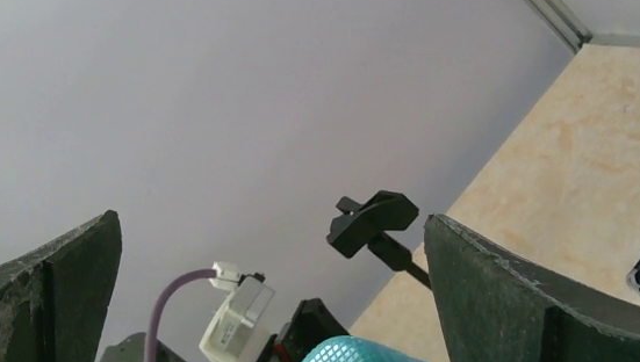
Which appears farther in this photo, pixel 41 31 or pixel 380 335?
pixel 380 335

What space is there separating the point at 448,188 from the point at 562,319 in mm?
845

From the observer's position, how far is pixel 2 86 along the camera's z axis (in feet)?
2.174

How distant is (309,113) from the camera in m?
0.795

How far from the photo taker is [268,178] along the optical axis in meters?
0.809

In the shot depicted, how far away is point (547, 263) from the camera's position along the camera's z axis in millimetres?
648

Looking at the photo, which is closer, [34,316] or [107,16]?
[34,316]

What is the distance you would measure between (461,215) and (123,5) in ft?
1.975

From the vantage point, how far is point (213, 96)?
0.747 meters

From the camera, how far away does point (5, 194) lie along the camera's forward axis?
708 millimetres

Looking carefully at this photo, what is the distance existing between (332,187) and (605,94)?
1.387 ft

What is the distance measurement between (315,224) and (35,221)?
0.439 m

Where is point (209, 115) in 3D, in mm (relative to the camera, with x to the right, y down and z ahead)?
(-169, -100, 754)

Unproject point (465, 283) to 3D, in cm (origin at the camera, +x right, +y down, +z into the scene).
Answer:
(3.3, 2.3, 11.9)

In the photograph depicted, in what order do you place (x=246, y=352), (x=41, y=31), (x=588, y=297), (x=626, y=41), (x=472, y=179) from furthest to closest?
(x=472, y=179)
(x=626, y=41)
(x=41, y=31)
(x=246, y=352)
(x=588, y=297)

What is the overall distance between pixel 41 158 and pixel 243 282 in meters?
0.501

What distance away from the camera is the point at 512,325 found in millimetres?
96

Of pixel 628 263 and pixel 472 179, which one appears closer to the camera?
pixel 628 263

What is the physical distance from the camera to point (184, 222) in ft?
2.603

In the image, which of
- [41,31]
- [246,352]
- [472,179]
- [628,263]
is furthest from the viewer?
[472,179]

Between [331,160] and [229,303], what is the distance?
1.642 feet

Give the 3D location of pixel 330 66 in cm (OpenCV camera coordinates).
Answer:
(1.5, -17.9, 78.1)

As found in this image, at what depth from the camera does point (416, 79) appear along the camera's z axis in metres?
0.827
